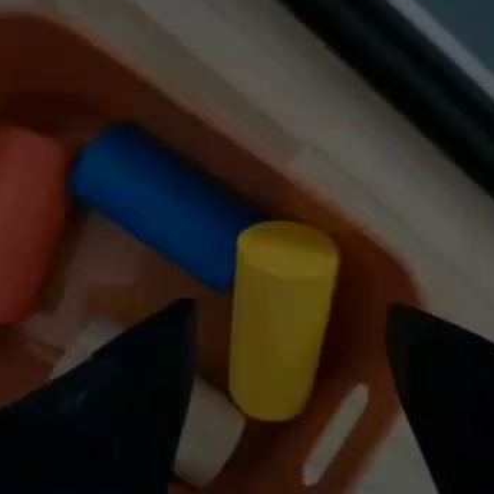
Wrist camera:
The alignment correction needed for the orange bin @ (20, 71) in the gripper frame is 79 mm to the left and 54 mm up.
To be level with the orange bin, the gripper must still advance 49 mm.
